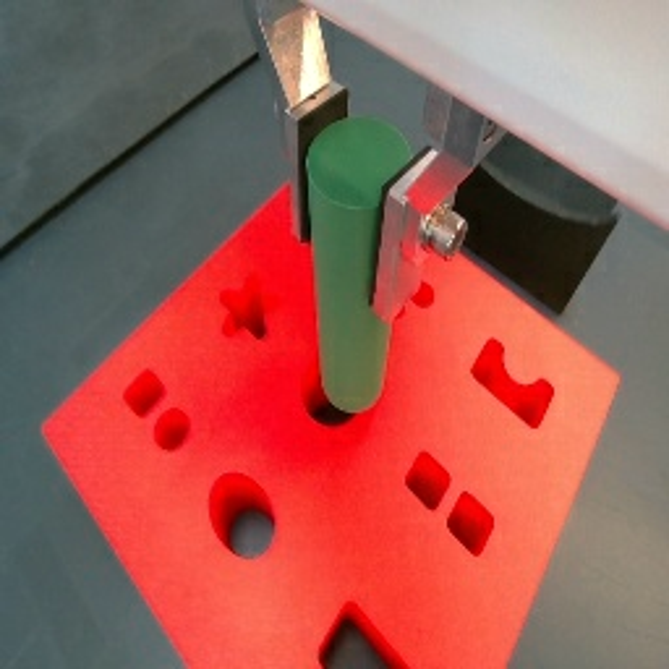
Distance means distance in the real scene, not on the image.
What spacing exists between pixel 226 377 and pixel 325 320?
0.092 meters

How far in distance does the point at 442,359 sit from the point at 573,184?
210 millimetres

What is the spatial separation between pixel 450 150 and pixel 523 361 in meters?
0.158

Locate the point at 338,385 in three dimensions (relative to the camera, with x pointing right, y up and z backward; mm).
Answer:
(5, -16, -183)

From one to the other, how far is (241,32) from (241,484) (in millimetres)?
371

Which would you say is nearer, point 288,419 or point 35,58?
point 288,419

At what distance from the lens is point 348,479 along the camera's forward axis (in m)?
0.205

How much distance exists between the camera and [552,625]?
22.2 cm

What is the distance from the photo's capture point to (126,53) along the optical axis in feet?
1.218

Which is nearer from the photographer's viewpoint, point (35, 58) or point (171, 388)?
point (171, 388)

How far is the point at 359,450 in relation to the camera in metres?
0.211

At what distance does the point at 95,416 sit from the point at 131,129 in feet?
0.803

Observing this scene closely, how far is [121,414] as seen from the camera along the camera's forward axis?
0.720 ft

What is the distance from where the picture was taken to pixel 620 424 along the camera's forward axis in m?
0.270

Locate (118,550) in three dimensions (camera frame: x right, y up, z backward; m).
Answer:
(-0.098, -0.075, -0.191)

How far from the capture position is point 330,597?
0.182m

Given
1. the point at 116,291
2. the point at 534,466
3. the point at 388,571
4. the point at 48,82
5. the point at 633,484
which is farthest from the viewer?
the point at 48,82

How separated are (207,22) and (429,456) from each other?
0.388 m

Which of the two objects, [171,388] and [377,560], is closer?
[377,560]

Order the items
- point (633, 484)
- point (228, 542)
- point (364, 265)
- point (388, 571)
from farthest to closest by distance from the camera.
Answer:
point (633, 484) → point (228, 542) → point (388, 571) → point (364, 265)

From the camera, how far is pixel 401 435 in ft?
0.705

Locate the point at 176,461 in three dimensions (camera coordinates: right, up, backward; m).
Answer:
(-0.077, -0.048, -0.209)

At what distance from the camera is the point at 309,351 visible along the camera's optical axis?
236mm
